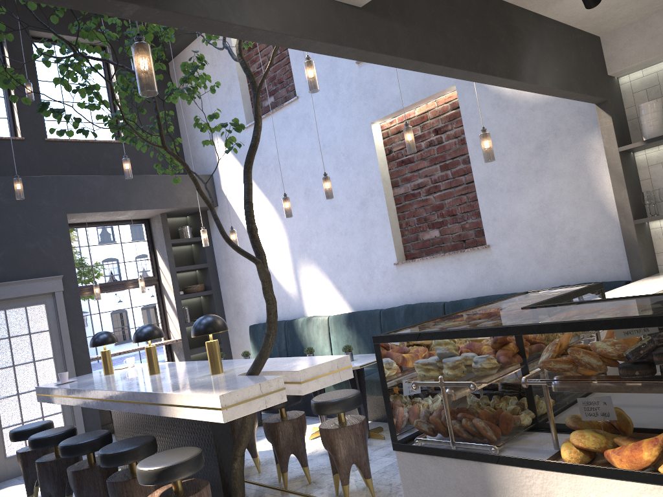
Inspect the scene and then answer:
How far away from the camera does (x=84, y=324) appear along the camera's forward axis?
7.27 meters

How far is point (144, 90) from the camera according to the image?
95.6 inches

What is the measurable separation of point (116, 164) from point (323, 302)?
13.0 ft

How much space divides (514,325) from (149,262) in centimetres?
774

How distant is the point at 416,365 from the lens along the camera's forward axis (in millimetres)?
2108

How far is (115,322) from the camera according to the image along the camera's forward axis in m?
8.30

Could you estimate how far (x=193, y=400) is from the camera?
10.8ft

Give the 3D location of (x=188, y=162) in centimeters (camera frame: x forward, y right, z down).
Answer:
(939, -233, -149)

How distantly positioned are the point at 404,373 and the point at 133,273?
720 cm

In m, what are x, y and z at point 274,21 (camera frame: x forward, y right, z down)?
(2.17, -0.21, -0.88)

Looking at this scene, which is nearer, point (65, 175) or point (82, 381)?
point (82, 381)

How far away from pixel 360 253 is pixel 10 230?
4.21m

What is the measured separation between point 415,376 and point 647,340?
83 centimetres

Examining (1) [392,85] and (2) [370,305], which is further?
(2) [370,305]

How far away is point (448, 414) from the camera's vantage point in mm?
2025

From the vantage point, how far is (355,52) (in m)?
2.49

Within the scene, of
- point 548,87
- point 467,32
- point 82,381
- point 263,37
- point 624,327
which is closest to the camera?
point 624,327

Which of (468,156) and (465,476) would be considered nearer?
(465,476)

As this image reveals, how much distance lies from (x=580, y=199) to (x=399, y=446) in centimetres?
339

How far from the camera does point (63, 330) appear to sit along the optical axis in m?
7.05

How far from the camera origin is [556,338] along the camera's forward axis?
1.70m

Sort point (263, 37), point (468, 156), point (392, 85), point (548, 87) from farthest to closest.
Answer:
point (392, 85)
point (468, 156)
point (548, 87)
point (263, 37)

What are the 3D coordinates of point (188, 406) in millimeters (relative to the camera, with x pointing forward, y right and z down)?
(3328, -828, 882)
